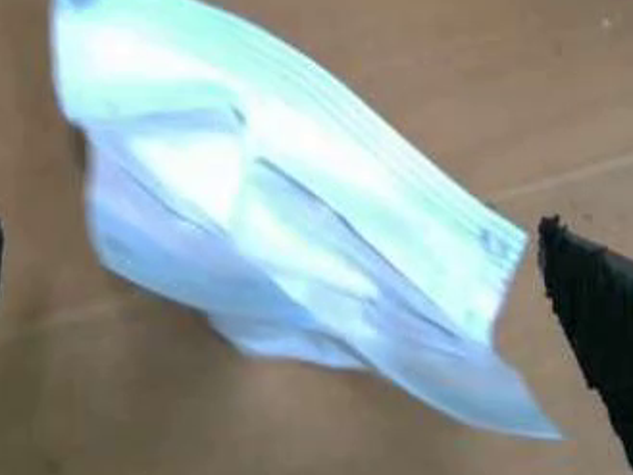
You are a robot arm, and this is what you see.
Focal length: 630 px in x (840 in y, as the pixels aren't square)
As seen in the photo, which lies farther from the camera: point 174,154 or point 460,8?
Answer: point 460,8
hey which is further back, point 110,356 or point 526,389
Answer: point 526,389
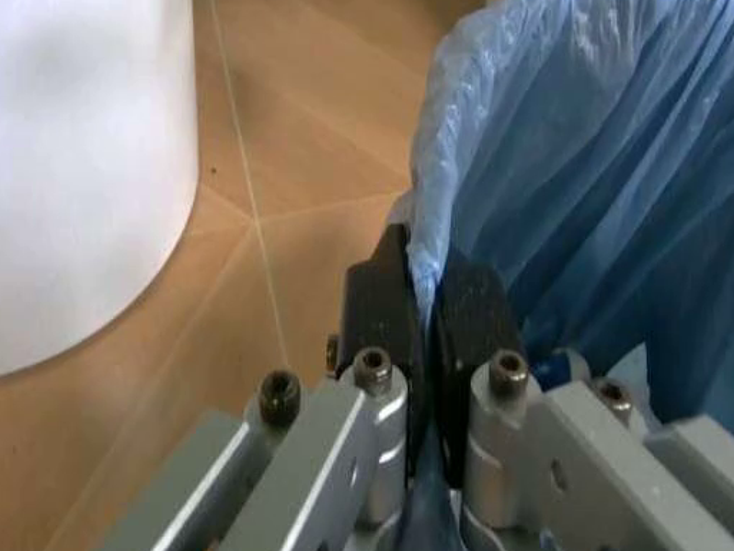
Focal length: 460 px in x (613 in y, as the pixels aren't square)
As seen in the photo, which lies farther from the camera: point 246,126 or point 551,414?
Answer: point 246,126
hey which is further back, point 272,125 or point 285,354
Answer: point 272,125
